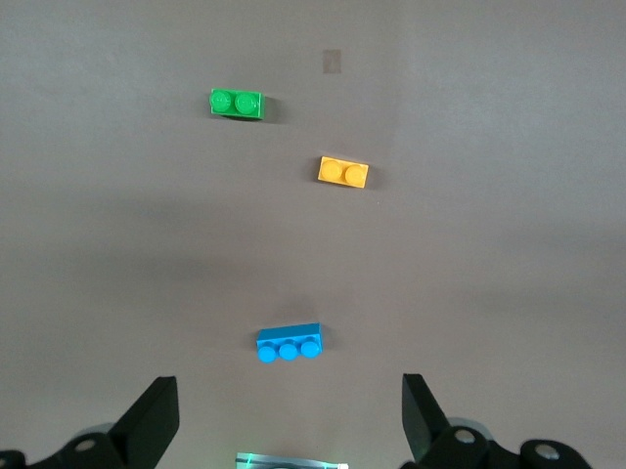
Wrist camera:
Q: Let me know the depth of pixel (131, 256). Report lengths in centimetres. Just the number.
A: 57.1
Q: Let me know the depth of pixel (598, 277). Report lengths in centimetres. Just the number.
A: 56.6
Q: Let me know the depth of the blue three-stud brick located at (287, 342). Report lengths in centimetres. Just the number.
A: 55.6
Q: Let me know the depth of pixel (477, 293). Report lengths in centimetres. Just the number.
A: 57.6
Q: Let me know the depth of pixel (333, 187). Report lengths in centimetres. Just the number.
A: 54.3
